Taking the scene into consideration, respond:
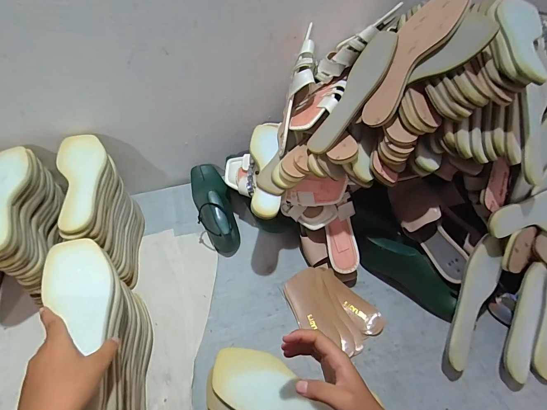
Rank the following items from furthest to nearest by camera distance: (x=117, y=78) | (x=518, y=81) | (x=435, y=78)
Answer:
(x=117, y=78)
(x=435, y=78)
(x=518, y=81)

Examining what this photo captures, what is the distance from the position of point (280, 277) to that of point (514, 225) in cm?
43.1

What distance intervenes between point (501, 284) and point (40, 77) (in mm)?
902

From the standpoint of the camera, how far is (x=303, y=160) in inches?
21.91

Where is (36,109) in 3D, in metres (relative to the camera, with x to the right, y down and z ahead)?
(-0.432, -0.173, 0.581)

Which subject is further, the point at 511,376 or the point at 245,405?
the point at 511,376

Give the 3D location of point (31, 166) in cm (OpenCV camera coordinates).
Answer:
(-45.0, -7.2, 59.4)

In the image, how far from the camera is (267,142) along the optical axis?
0.65 meters

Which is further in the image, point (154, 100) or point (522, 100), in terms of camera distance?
point (154, 100)

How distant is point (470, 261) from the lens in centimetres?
55.5

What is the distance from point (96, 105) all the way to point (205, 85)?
0.685ft

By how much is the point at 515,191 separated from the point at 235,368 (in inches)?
22.14

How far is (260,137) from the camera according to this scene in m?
0.66

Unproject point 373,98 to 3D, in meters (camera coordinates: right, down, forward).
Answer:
(0.159, -0.170, 0.509)

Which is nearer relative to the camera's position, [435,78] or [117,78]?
[435,78]

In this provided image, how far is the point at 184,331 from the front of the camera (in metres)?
0.58

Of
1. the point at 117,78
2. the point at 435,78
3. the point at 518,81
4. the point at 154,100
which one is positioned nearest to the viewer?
the point at 518,81

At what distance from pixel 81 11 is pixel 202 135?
30.4cm

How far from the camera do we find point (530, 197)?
21.83 inches

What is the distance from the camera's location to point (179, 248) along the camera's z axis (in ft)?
2.26

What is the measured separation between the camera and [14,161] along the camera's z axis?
1.919 feet

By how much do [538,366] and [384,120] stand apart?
0.48 metres

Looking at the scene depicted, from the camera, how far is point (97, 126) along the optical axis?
64.0cm
